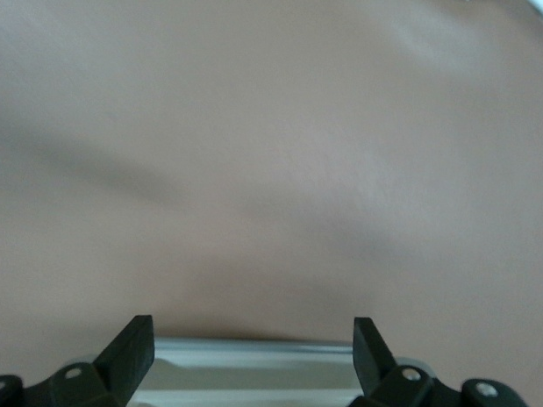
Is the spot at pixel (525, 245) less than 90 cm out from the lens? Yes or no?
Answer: Yes
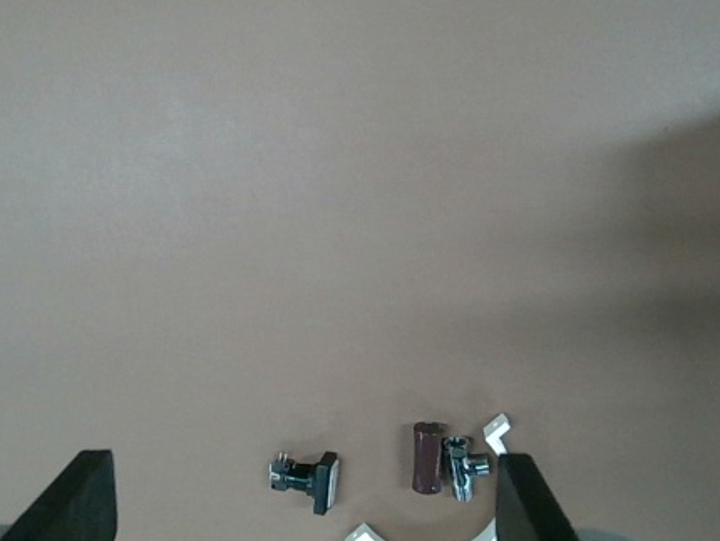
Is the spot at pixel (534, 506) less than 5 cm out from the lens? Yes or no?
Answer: No
